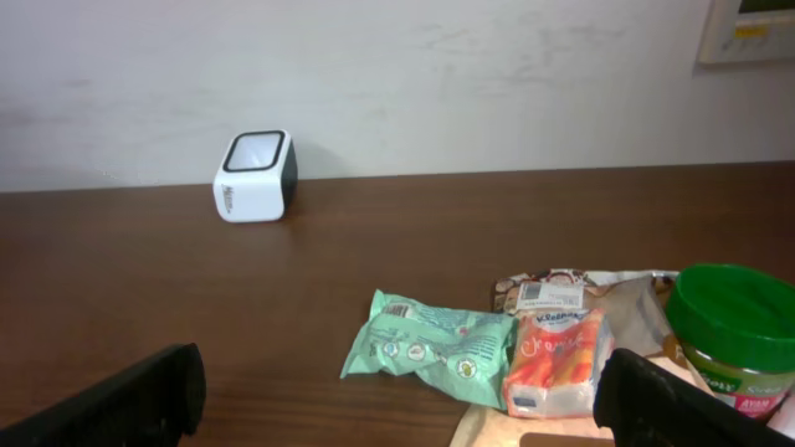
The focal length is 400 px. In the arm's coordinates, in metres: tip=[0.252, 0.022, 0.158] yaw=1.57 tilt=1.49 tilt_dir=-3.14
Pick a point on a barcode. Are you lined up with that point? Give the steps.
Barcode: at (395, 309)
Where the gripper would land if it went straight down: below the picture
Error right in the picture ≈ -0.012 m
Error up in the picture ≈ 0.170 m
Picture right, in the arm's axes = (cos(yaw), sin(yaw)) = (cos(1.57), sin(1.57)) = (0.001, 1.000)
Picture up, in the arm's axes = (-sin(yaw), cos(yaw)) = (-1.000, 0.001)
Move = error right × picture right + error up × picture up = -0.012 × (0.001, 1.000) + 0.170 × (-1.000, 0.001) = (-0.170, -0.012) m
Goal = tip + move = (0.252, 0.022) + (-0.170, -0.012) = (0.082, 0.010) m
Length of the move = √((-0.170)² + (-0.012)²) = 0.170 m
Lined up (within 0.02 m)? 0.170 ≥ 0.02, so no
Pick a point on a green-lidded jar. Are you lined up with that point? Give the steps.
Green-lidded jar: at (729, 309)
Where the gripper would land if it went straight down: below the picture
Error right in the picture ≈ 0.175 m
Error up in the picture ≈ 0.102 m
Picture right, in the arm's axes = (cos(yaw), sin(yaw)) = (cos(1.57), sin(1.57)) = (0.001, 1.000)
Picture up, in the arm's axes = (-sin(yaw), cos(yaw)) = (-1.000, 0.001)
Move = error right × picture right + error up × picture up = 0.175 × (0.001, 1.000) + 0.102 × (-1.000, 0.001) = (-0.102, 0.175) m
Goal = tip + move = (0.252, 0.022) + (-0.102, 0.175) = (0.150, 0.197) m
Length of the move = √((-0.102)² + 0.175²) = 0.203 m
Lined up (within 0.02 m)? 0.203 ≥ 0.02, so no
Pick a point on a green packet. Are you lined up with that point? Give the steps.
Green packet: at (442, 343)
Where the gripper would land if it went straight down: below the picture
Error right in the picture ≈ 0.021 m
Error up in the picture ≈ 0.134 m
Picture right, in the arm's axes = (cos(yaw), sin(yaw)) = (cos(1.57), sin(1.57)) = (0.001, 1.000)
Picture up, in the arm's axes = (-sin(yaw), cos(yaw)) = (-1.000, 0.001)
Move = error right × picture right + error up × picture up = 0.021 × (0.001, 1.000) + 0.134 × (-1.000, 0.001) = (-0.134, 0.021) m
Goal = tip + move = (0.252, 0.022) + (-0.134, 0.021) = (0.118, 0.043) m
Length of the move = √((-0.134)² + 0.021²) = 0.136 m
Lined up (within 0.02 m)? 0.136 ≥ 0.02, so no
